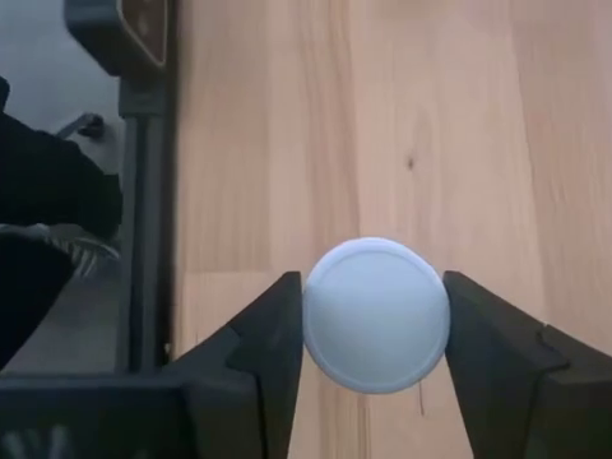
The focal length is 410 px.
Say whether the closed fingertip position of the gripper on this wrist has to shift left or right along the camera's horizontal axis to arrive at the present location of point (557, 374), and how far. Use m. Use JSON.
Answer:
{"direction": "right", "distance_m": 0.021}

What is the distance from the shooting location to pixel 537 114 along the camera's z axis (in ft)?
0.755

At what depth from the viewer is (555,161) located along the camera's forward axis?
225mm

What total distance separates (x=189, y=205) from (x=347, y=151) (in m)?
0.090

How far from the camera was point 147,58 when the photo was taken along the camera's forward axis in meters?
0.207

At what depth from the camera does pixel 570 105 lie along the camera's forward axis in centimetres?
23.1

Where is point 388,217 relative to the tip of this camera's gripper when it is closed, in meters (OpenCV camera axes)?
(0.029, -0.026, 0.113)

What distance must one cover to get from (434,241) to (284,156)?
9.2 centimetres

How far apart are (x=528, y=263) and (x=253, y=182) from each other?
152 millimetres

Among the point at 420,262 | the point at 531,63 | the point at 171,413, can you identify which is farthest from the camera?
the point at 531,63

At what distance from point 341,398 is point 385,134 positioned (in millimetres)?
141

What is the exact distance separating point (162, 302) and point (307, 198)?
92 millimetres

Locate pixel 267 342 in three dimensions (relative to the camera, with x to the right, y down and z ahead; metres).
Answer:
(-0.006, 0.019, 0.070)

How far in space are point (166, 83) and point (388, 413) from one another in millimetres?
206

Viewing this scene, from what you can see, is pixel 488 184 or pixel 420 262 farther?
pixel 488 184

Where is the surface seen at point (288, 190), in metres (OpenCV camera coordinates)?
(-0.009, -0.021, 0.226)

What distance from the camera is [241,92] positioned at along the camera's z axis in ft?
0.776

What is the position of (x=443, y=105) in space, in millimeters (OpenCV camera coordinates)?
(77, -70, 232)

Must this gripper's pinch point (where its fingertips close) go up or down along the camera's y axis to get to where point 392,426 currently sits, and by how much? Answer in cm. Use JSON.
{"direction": "down", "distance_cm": 7.7}

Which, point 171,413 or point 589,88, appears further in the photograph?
point 589,88

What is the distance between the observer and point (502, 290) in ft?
0.698

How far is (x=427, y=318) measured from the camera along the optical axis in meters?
0.096

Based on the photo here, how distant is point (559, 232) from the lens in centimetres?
21.8

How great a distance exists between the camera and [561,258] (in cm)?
21.5

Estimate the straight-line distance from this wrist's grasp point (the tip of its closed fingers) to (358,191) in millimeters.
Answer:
123

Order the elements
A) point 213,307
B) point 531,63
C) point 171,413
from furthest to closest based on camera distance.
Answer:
point 531,63 → point 213,307 → point 171,413

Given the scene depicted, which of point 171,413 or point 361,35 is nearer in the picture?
point 171,413
